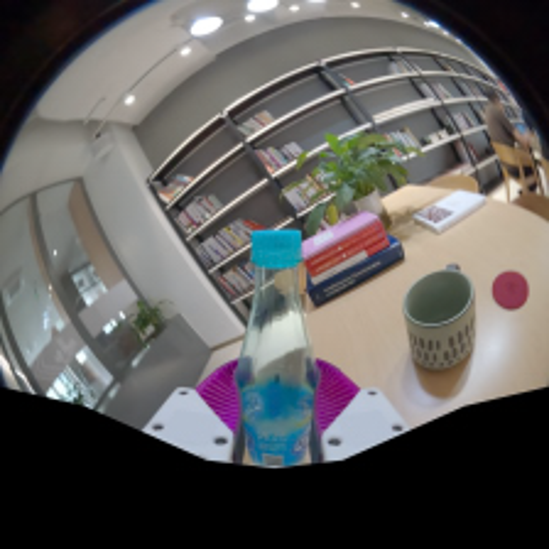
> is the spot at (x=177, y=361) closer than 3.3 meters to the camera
Yes.
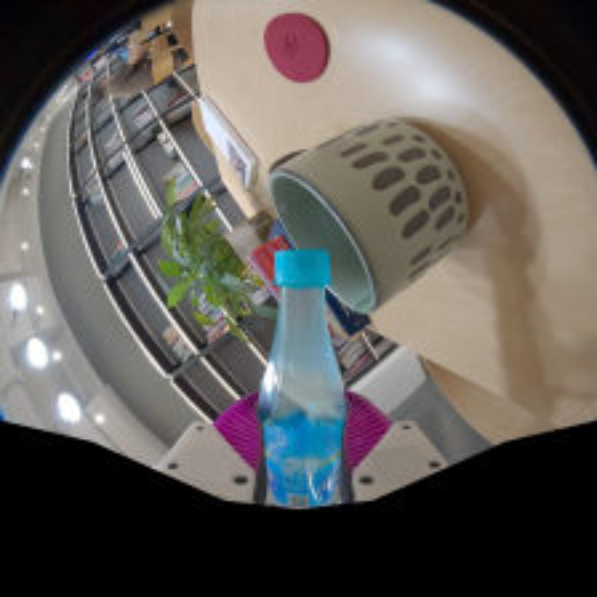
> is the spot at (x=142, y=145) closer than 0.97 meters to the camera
No.
